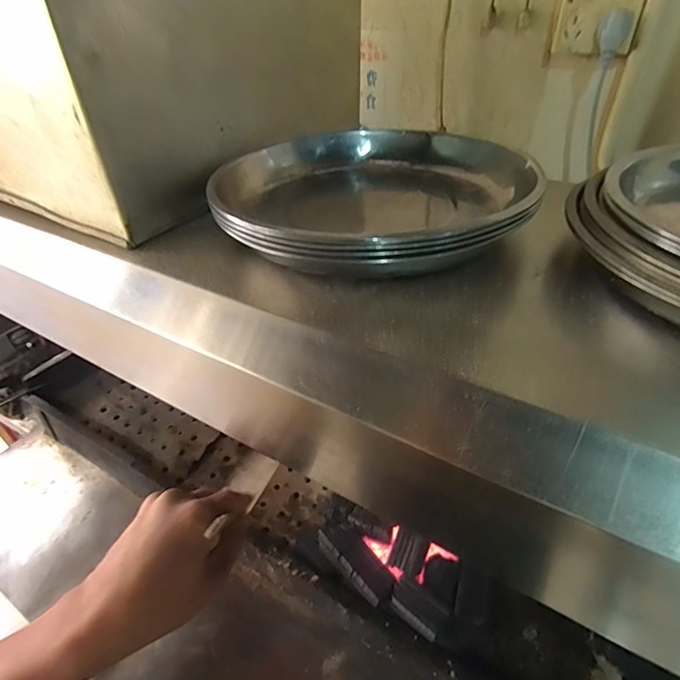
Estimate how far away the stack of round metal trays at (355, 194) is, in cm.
31.4
